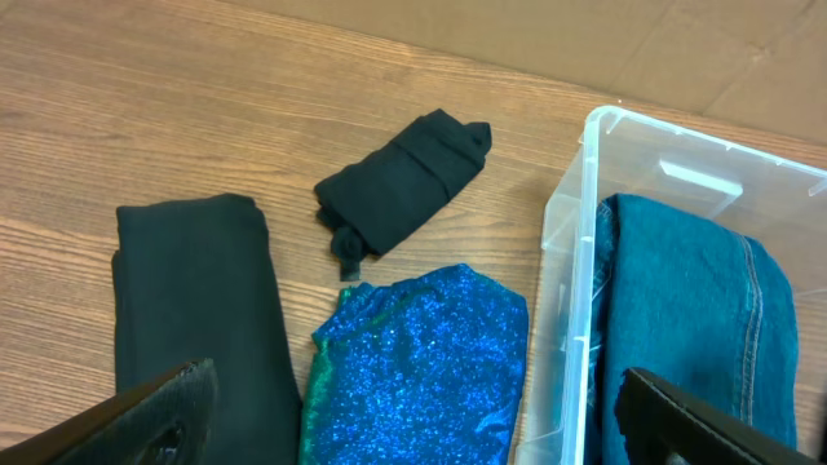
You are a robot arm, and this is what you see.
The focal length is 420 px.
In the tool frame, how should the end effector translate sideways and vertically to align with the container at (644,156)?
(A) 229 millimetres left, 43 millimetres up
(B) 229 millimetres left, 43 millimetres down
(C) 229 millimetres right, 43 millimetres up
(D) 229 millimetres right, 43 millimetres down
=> (D)
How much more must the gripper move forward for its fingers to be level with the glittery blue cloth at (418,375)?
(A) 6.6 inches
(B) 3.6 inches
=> (A)
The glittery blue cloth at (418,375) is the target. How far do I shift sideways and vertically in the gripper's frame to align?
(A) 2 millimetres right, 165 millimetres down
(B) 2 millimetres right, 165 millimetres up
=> (A)
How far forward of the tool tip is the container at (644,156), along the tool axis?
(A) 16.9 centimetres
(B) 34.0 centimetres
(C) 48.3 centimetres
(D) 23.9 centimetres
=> (B)
